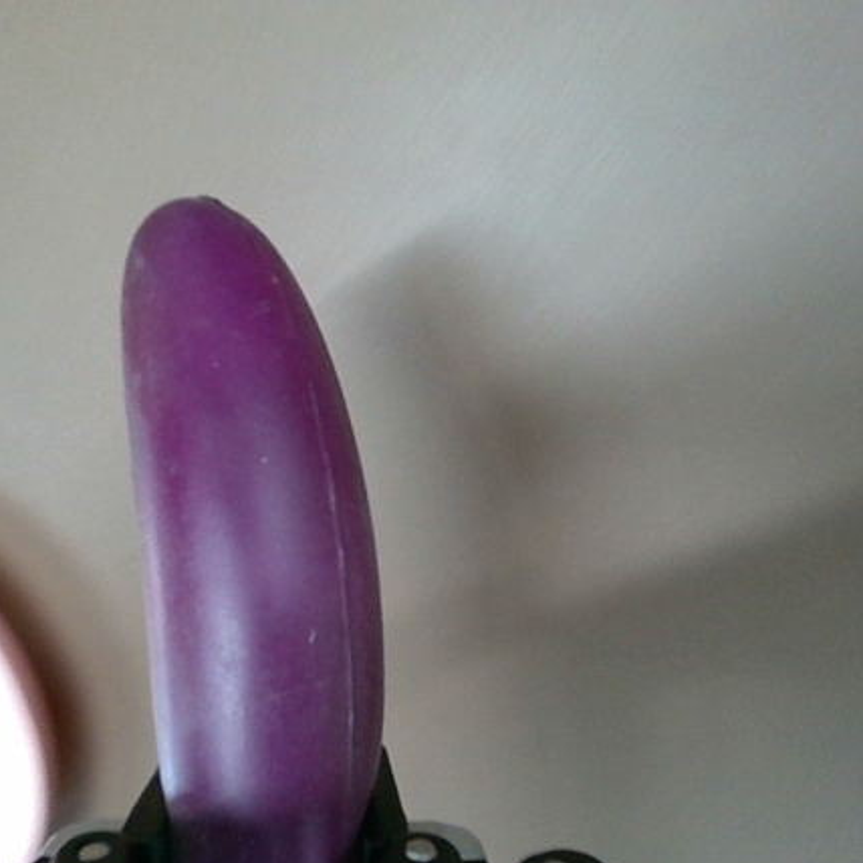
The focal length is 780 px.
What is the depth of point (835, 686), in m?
0.212
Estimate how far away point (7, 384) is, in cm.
28.8
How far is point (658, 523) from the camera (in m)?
0.218
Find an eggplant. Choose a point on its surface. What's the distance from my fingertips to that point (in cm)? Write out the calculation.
Where the fingertips would meet: pixel (275, 788), depth ≈ 16.4 cm
Eggplant: pixel (263, 599), depth ≈ 11.4 cm
Ahead = object depth − fingertip depth = 11.4 − 16.4 = -5.0 cm
Right of the fingertips ≈ 0.1 cm
Down from the fingertips ≈ -4.7 cm
Straight-line distance = √(ahead² + right² + down²) = √((-5.0)² + 0.1² + (-4.7)²) = 6.9 cm
